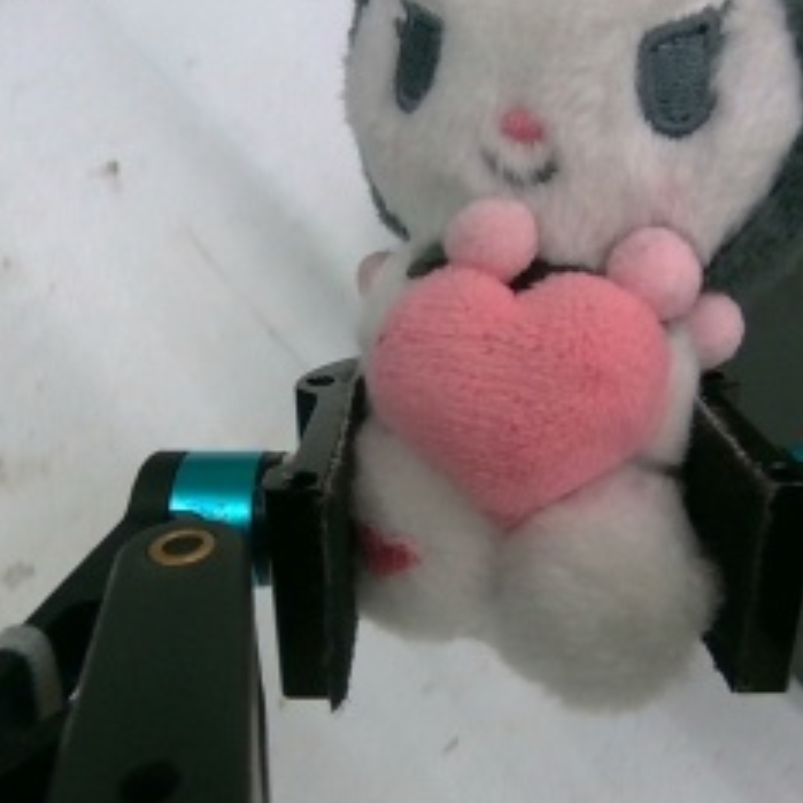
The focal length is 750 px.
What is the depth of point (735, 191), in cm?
7.7
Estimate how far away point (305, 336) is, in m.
0.24
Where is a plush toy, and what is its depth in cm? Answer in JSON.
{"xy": [615, 122], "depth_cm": 7.4}
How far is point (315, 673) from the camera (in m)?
0.08
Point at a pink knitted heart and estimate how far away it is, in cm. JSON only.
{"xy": [515, 377], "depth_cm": 7.4}
